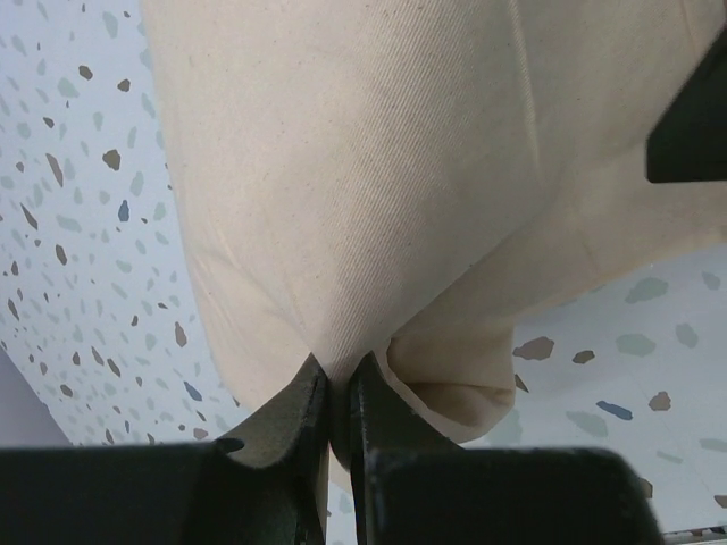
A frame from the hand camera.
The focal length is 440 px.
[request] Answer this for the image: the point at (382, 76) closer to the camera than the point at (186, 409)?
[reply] yes
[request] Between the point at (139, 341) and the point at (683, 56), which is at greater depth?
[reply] the point at (139, 341)
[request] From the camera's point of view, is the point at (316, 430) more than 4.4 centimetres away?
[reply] yes
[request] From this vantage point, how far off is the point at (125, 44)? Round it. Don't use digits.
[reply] twenty-eight centimetres
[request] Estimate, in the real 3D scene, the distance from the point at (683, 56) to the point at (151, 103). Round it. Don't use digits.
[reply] twenty-eight centimetres
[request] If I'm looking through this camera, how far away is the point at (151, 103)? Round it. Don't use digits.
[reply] twenty-eight centimetres
